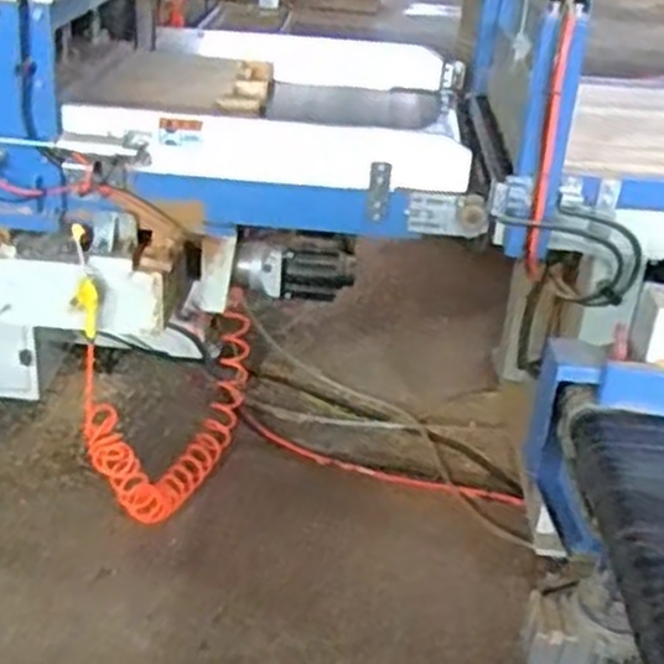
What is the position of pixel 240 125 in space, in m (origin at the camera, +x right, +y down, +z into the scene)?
(-0.175, -0.397, 1.785)

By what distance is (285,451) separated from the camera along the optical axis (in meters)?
2.489

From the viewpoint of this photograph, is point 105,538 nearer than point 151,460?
Yes

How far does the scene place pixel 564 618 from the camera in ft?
4.146

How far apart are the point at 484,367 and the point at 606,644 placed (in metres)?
1.708

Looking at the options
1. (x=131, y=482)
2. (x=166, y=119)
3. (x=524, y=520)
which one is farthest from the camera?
(x=524, y=520)

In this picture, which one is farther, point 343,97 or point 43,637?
point 343,97

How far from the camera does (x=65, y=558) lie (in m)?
2.075

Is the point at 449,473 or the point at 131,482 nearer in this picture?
the point at 131,482

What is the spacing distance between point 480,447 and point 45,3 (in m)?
1.616

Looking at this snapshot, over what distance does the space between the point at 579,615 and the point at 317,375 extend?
5.157 ft

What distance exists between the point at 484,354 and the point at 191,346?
3.036 feet

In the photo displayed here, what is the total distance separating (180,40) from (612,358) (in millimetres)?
1790

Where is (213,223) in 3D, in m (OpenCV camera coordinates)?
(-0.237, -0.217, 1.858)

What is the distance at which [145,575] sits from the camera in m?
2.058

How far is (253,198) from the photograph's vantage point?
1836mm

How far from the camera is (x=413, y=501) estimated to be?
2.275m

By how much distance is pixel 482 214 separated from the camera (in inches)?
71.74

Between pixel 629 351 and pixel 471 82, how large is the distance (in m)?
1.466

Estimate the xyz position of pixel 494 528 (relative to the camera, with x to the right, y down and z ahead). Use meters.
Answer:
(0.380, 0.459, 2.200)

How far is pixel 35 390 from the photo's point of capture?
2.471 metres

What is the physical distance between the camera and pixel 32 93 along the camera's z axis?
1.713 meters

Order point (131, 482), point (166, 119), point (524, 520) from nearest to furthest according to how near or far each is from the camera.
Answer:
point (166, 119) → point (131, 482) → point (524, 520)
